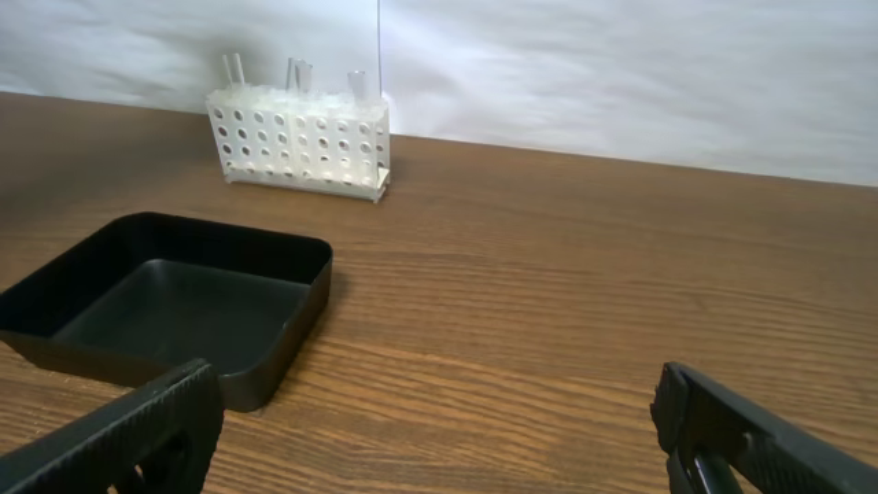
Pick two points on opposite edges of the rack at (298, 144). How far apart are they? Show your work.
True span ≈ 17.6 cm
Edge pixels: (207, 113), (388, 137)
Span in the image = √((388 − 207)² + (137 − 113)²) = 183 px
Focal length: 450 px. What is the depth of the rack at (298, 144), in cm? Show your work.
Depth = focal length × true span ÷ span in the image = 450 × 17.6 ÷ 183 = 43.3 cm
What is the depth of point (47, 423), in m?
0.253
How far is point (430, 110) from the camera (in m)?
0.598
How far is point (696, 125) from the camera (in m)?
0.550
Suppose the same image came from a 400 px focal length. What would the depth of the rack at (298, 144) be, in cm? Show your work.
Depth = focal length × true span ÷ span in the image = 400 × 17.6 ÷ 183 = 38.5 cm
